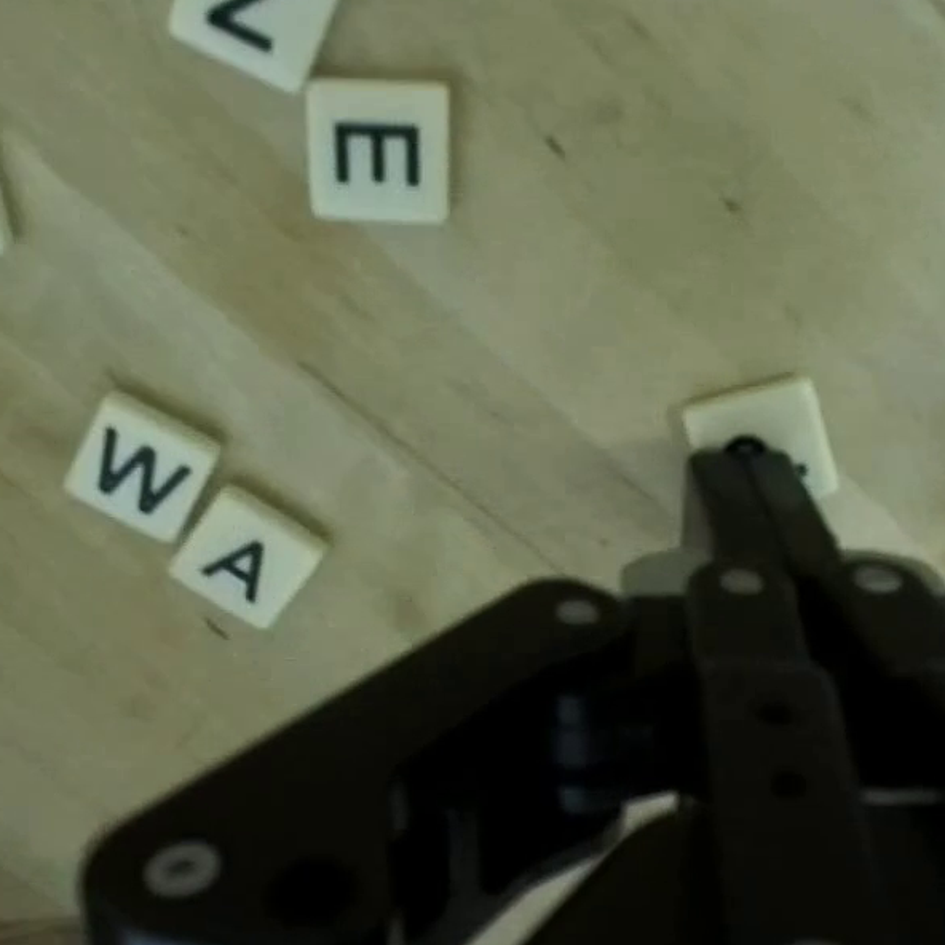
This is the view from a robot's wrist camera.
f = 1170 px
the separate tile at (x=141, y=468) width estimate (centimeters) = 2
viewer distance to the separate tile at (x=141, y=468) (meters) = 0.18
